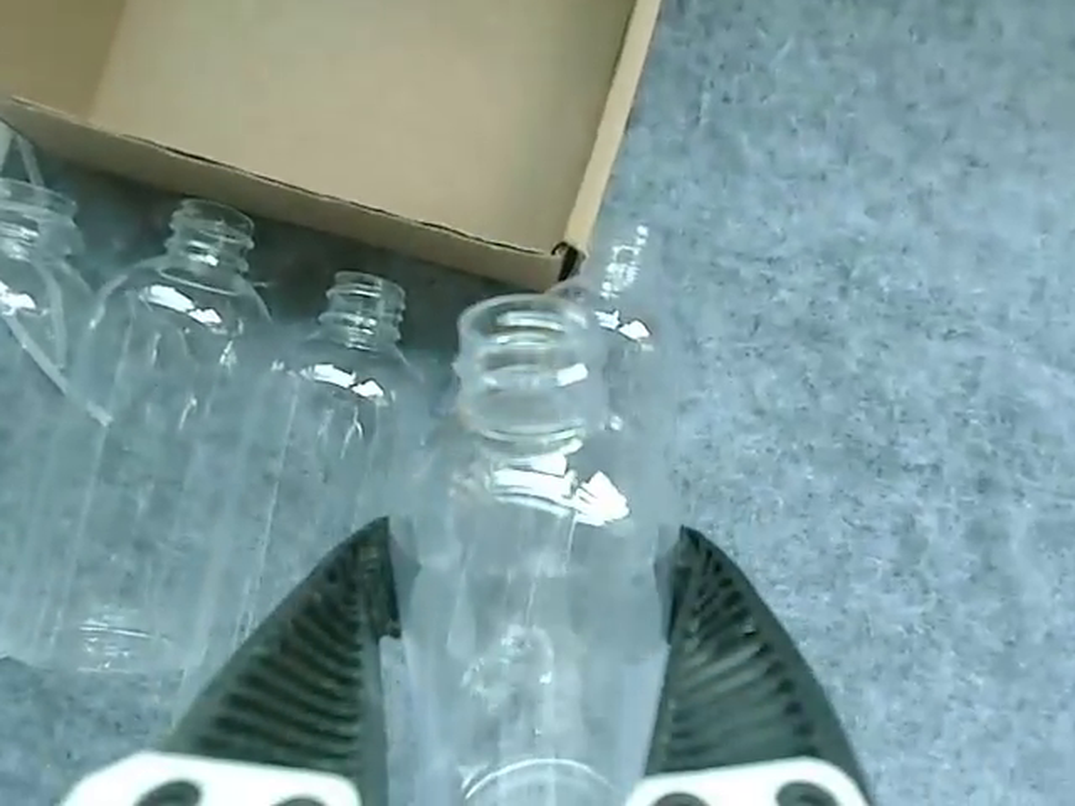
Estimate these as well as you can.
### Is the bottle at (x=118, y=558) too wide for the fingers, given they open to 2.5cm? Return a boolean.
True

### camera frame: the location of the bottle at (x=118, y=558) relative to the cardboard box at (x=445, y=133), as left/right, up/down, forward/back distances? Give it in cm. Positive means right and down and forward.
(-8.2, 11.6, -1.8)

